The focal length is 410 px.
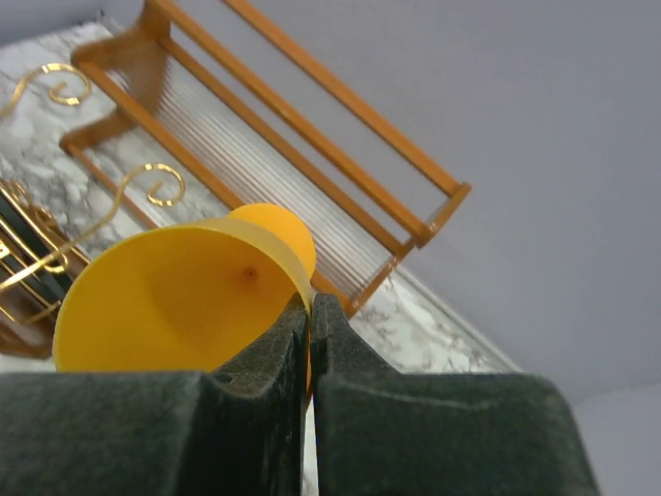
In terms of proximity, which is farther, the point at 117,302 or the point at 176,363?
the point at 176,363

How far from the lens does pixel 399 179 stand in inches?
24.56

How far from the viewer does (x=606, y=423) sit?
0.630m

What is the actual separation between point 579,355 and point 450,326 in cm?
20.7

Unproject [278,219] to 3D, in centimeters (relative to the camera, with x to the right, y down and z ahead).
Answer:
(-3.7, -2.1, 27.8)

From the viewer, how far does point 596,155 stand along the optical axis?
0.472m

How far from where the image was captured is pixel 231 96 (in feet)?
1.934

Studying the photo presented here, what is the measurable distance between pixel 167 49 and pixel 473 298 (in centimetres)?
63.2

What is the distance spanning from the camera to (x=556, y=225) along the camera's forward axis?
1.806 ft

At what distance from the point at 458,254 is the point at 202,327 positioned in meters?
0.571

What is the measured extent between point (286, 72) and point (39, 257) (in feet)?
1.458

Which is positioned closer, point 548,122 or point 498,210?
point 548,122

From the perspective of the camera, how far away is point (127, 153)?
664 millimetres

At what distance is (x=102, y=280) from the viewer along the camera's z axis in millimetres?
131

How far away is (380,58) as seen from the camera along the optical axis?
552 mm

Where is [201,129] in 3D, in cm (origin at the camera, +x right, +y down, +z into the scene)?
(-22.5, -20.7, 69.8)

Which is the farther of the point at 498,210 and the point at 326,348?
the point at 498,210

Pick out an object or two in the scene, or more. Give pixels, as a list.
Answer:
- glass wall (176, 300)
